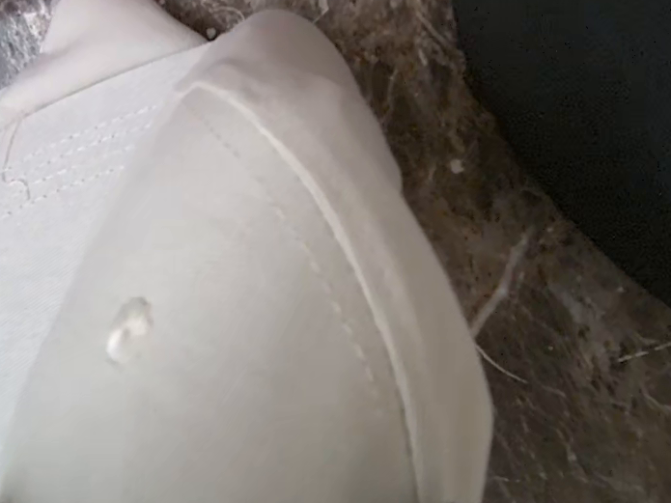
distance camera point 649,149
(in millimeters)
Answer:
Somewhere near 180 mm.
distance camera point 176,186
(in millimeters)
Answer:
Somewhere near 99 mm.
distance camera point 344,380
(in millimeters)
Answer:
Somewhere near 95 mm.
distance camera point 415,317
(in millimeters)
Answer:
Somewhere near 101 mm.
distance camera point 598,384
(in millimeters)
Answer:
Somewhere near 216 mm.
